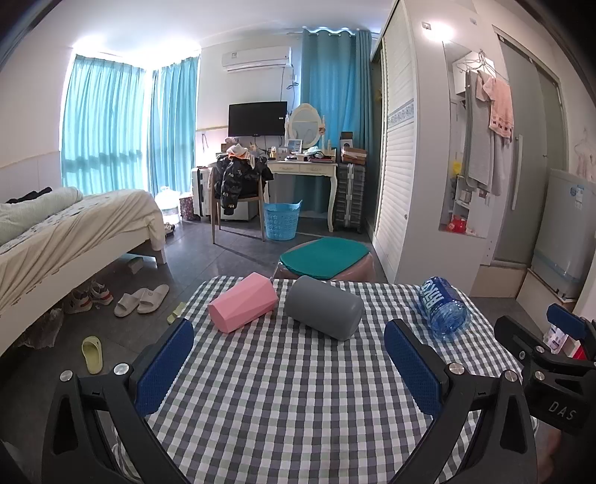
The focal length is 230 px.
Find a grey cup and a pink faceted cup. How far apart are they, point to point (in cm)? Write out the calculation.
Grey cup: pixel (325, 307), depth ≈ 31.1 cm
Pink faceted cup: pixel (243, 302), depth ≈ 32.7 cm
Offset in the image plane ≈ 11.7 cm
Depth offset = 32.7 − 31.1 = 1.6 cm
Total distance = √(offset in the image plane² + depth offset²) = √(11.7² + 1.6²) = 11.8 cm
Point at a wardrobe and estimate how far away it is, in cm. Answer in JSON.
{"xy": [400, 149], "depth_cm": 127.1}
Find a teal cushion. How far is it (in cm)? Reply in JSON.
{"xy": [323, 257], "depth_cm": 69.4}
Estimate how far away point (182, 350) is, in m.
0.09
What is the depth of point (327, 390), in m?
0.24
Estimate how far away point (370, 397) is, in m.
0.23
